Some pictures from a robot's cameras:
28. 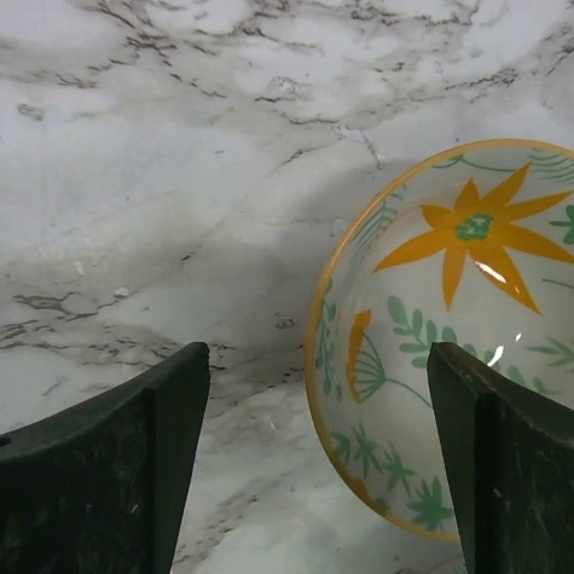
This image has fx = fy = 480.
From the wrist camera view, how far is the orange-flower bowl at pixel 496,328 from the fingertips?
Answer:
The fingertips are 3.1 in from the orange-flower bowl at pixel 496,328.
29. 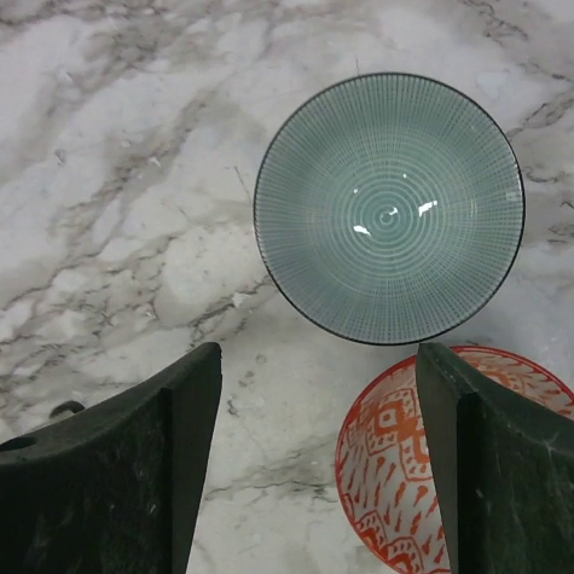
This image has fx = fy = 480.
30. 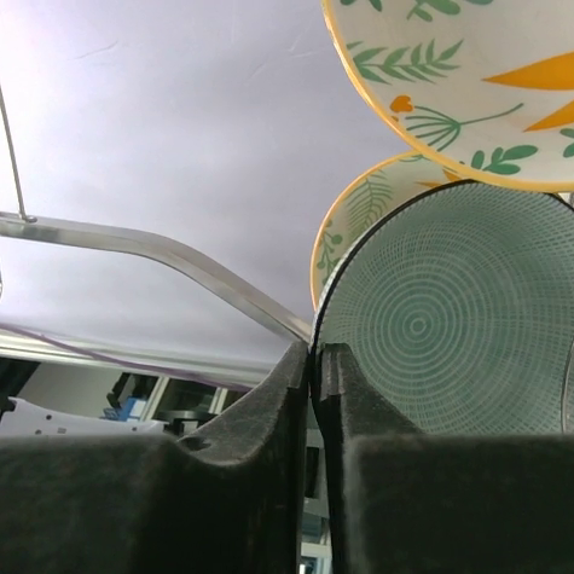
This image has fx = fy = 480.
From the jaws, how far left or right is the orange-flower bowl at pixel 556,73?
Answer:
My estimate is 2.8 in right.
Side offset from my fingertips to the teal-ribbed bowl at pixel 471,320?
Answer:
2.2 in right to line up with the teal-ribbed bowl at pixel 471,320.
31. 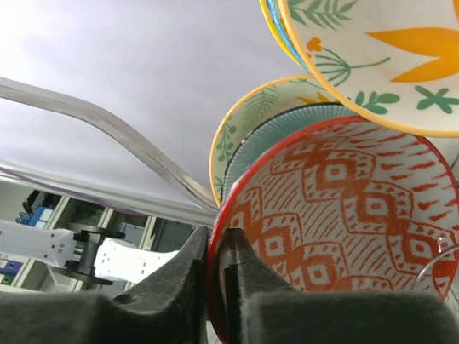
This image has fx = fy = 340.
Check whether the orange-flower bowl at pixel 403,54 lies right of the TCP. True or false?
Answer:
true
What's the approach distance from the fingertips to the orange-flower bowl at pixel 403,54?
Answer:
Roughly 2.0 in.
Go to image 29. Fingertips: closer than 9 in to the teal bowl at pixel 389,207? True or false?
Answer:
true
